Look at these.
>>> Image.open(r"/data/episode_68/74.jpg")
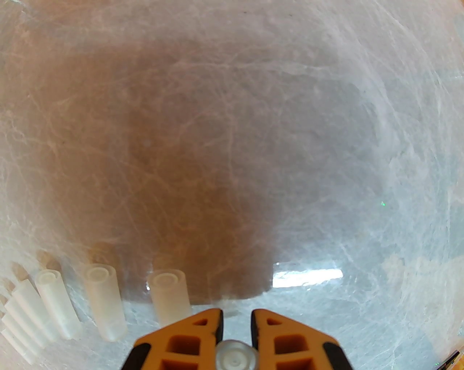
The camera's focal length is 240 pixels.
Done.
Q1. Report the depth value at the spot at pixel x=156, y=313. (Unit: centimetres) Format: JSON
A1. {"value_cm": 9.8}

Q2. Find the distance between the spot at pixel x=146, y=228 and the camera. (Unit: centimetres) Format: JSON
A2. {"value_cm": 8.8}

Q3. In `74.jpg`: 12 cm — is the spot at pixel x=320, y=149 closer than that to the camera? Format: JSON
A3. {"value": true}

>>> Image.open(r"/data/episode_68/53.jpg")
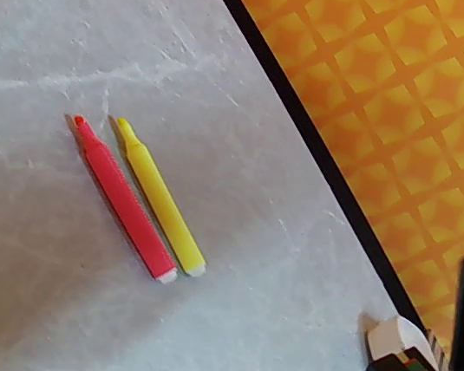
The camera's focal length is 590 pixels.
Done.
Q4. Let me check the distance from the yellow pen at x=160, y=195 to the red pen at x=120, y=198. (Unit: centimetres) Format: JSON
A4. {"value_cm": 3.5}

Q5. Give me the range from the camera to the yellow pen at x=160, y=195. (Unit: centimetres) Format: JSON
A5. {"value_cm": 39.6}

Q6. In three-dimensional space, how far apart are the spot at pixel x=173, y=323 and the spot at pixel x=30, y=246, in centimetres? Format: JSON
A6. {"value_cm": 11.4}

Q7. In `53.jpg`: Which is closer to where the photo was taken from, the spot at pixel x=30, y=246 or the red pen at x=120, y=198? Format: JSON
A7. {"value": "spot at pixel x=30, y=246"}

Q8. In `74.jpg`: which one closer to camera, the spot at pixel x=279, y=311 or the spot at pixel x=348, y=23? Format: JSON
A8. {"value": "spot at pixel x=348, y=23"}

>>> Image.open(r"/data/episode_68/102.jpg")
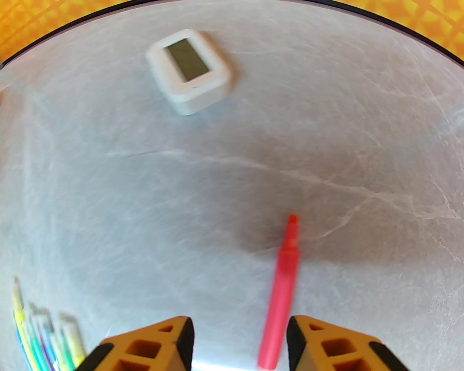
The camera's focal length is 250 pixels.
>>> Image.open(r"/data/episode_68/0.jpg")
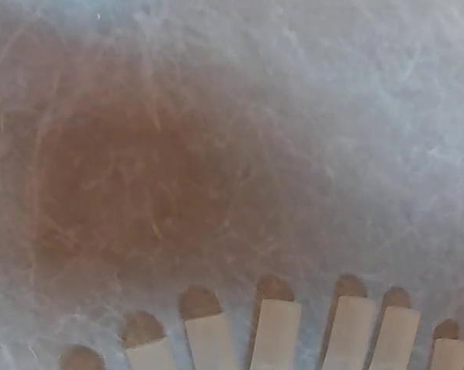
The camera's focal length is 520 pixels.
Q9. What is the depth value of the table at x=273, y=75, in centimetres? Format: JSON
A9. {"value_cm": 22.1}

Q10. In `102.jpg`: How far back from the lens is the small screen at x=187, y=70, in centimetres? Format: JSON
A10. {"value_cm": 17.7}

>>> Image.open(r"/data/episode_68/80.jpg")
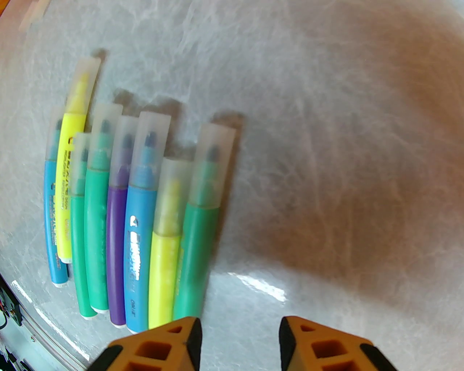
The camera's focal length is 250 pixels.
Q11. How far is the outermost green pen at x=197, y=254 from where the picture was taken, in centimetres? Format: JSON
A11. {"value_cm": 11.0}

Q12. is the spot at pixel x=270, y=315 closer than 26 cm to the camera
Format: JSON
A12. {"value": true}

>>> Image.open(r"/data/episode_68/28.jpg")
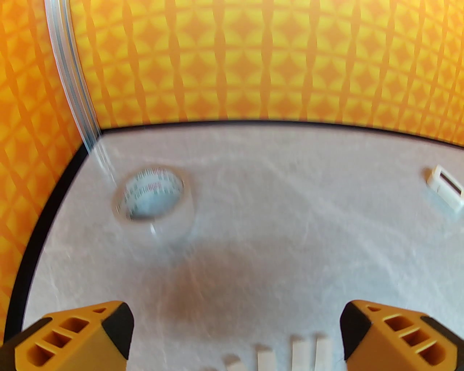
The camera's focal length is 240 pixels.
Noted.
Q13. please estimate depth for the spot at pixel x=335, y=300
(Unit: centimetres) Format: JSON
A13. {"value_cm": 21.2}

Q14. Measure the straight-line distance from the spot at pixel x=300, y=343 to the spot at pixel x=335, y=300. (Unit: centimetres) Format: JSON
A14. {"value_cm": 5.8}

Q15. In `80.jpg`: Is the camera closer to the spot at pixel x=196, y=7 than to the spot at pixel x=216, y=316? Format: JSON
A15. {"value": true}

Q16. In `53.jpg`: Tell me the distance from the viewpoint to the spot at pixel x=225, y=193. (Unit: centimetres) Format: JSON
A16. {"value_cm": 49.6}

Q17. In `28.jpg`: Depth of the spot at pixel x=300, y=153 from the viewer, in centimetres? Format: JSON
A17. {"value_cm": 36.3}

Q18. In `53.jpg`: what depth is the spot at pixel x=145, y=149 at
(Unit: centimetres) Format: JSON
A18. {"value_cm": 40.4}

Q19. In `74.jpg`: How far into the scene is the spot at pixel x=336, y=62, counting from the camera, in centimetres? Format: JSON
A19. {"value_cm": 7.9}

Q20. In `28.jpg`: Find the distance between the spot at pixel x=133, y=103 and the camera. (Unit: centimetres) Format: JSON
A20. {"value_cm": 41.7}

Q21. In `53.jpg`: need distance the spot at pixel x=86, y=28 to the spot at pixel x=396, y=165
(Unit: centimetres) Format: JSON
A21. {"value_cm": 46.4}

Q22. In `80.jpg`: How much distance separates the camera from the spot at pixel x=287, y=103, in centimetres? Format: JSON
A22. {"value_cm": 10.1}

